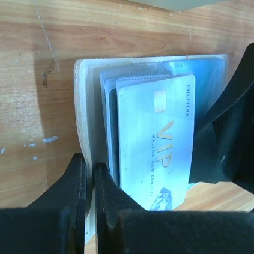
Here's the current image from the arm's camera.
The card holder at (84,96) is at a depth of 12.3 cm.
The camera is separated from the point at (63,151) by 14.7 cm.
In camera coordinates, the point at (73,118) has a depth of 14.8 cm.
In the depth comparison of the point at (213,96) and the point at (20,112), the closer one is the point at (20,112).
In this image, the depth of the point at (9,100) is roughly 12.4 cm.
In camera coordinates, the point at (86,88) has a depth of 12.2 cm.
